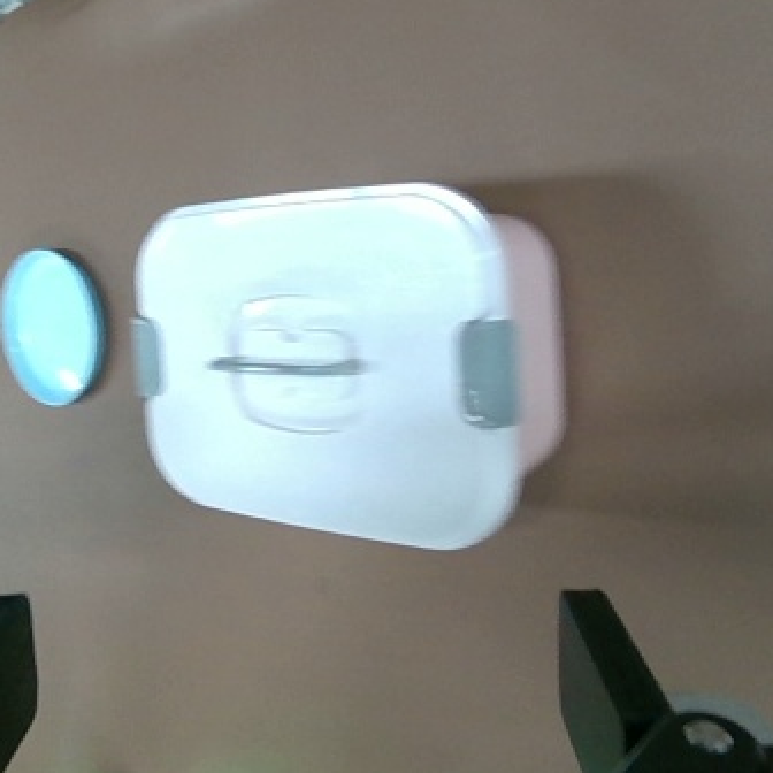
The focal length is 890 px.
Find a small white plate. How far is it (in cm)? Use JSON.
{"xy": [51, 314], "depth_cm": 104.4}
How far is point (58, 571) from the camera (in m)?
1.10
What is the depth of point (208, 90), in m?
0.88
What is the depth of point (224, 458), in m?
0.69
